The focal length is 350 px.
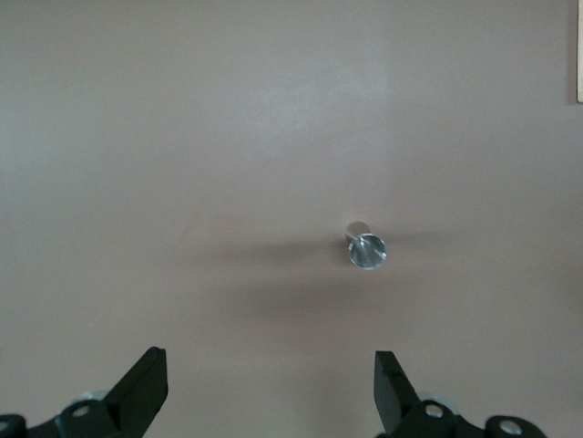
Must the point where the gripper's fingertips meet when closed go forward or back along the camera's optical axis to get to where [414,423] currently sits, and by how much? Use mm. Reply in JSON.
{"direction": "back", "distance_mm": 65}

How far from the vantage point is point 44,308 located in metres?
0.618

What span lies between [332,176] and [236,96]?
0.193 meters

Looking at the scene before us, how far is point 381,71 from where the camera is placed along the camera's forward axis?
528 millimetres

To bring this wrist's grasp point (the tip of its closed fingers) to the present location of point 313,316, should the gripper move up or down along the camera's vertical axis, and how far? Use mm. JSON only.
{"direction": "down", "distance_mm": 96}

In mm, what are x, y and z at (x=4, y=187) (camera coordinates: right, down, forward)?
(-483, -60, 581)

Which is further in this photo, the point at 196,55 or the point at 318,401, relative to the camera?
the point at 318,401

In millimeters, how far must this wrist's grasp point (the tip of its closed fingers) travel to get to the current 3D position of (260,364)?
497

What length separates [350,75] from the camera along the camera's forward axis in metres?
0.531

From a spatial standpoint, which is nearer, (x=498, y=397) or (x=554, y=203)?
(x=554, y=203)

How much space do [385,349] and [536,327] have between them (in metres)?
0.255

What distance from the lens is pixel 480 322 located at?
1.950 feet

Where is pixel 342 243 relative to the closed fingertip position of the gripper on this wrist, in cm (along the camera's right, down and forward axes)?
(8.8, -3.0, 41.4)

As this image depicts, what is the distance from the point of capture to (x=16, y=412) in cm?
65.5

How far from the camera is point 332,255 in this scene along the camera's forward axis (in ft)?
1.912

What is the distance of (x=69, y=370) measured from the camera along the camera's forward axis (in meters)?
0.637

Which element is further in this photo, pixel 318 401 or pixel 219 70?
pixel 318 401

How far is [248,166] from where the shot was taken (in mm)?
561

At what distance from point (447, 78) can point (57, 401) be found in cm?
87.3

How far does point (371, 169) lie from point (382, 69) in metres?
0.149

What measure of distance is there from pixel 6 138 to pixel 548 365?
38.64 inches

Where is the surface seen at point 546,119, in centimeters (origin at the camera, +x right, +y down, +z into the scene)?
(38.2, -15.8, 53.1)

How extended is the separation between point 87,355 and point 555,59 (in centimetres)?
90.3

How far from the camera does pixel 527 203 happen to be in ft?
1.821

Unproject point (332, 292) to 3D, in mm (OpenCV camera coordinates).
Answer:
(64, 116, 594)
